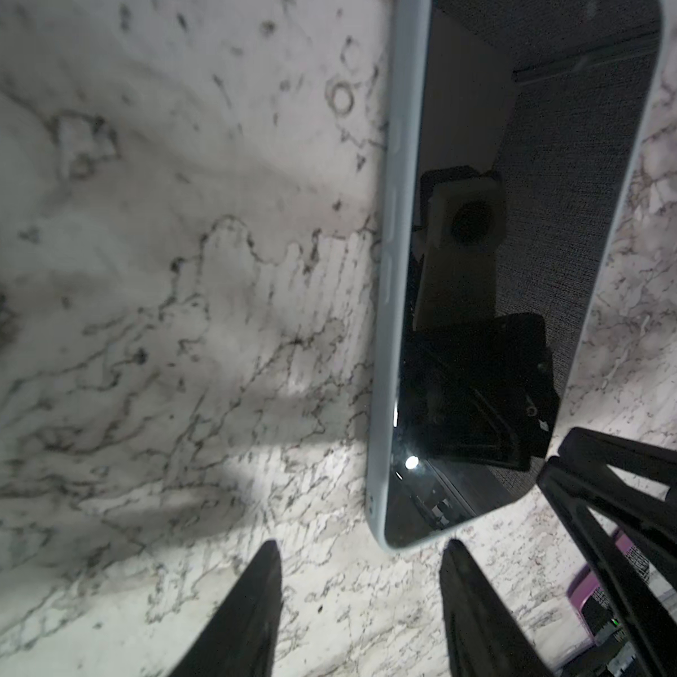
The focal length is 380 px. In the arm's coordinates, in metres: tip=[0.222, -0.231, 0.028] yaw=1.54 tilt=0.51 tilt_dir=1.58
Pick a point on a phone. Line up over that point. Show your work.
Phone: at (521, 83)
Going straight down, the gripper lands at: (315, 499)
Gap right in the image: about 0.059 m
Gap up in the image: about 0.101 m
Image right, in the arm's axes = (cos(yaw), sin(yaw)) = (cos(1.54), sin(1.54)) = (0.031, 1.000)
Image up, in the arm's axes = (-sin(yaw), cos(yaw)) = (-1.000, 0.031)
Move = gap right * image right + gap up * image up = 0.059 * (0.031, 1.000) + 0.101 * (-1.000, 0.031) = (-0.099, 0.062) m
Target = tip + move = (0.222, -0.231) + (-0.099, 0.062) = (0.123, -0.169) m
Distance to move = sqrt((-0.099)^2 + 0.062^2) = 0.117 m
Lined up before moving (within 0.02 m)? 0.117 >= 0.02, so no
